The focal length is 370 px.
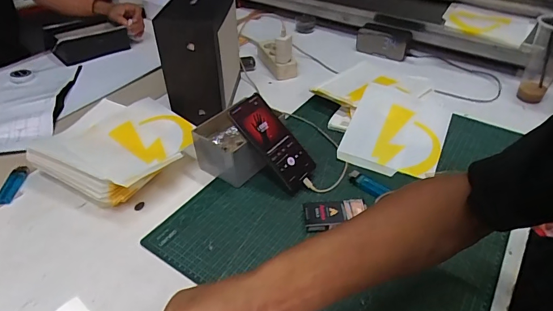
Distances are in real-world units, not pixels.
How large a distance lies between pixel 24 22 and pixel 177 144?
1050 millimetres

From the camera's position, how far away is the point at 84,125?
0.68 m

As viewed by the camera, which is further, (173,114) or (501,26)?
(501,26)

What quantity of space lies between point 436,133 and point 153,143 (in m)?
0.53

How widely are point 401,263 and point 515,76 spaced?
2.628ft

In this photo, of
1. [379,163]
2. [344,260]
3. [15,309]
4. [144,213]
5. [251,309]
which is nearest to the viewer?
[251,309]

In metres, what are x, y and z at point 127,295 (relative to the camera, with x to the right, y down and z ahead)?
(-0.194, 0.183, 0.496)

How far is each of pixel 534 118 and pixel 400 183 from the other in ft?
1.33

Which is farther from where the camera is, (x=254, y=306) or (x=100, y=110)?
(x=100, y=110)

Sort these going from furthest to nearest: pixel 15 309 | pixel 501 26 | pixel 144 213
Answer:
pixel 501 26
pixel 144 213
pixel 15 309

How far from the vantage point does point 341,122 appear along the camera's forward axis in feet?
2.45

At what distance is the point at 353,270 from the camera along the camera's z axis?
339mm

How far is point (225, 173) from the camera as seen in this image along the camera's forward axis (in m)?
0.65

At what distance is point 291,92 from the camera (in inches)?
36.77

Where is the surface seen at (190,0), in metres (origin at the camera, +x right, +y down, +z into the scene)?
(-0.165, -0.299, 0.718)

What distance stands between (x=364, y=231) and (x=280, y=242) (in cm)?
21.7

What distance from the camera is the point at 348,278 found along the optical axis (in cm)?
33.7

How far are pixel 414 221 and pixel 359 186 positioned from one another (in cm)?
26.2

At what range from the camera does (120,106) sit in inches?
28.45

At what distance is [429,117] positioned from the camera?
0.72 metres

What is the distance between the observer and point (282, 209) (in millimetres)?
594

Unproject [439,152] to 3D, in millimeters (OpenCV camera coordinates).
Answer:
(301, -5, 673)

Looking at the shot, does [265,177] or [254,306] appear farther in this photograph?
[265,177]
